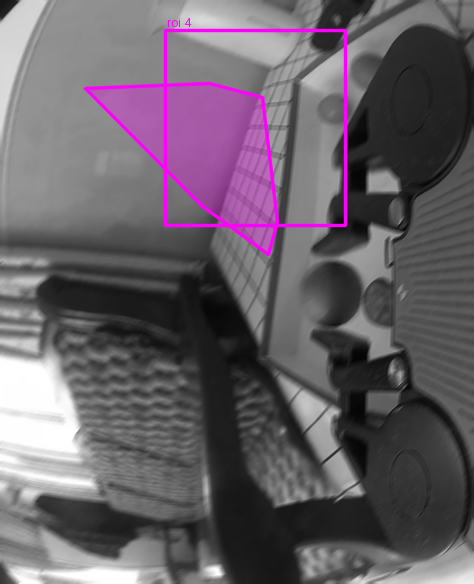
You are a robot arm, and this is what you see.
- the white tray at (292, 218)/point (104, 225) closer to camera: the white tray at (292, 218)
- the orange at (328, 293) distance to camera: 13 cm
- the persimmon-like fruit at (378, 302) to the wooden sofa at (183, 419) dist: 58 cm
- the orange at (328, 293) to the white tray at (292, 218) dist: 15 cm
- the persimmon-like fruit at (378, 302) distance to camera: 17 cm
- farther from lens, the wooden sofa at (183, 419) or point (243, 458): the wooden sofa at (183, 419)
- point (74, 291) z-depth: 50 cm
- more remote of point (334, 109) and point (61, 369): point (61, 369)
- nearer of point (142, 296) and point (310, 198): point (310, 198)
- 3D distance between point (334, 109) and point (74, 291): 57 cm
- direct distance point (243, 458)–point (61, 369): 56 cm
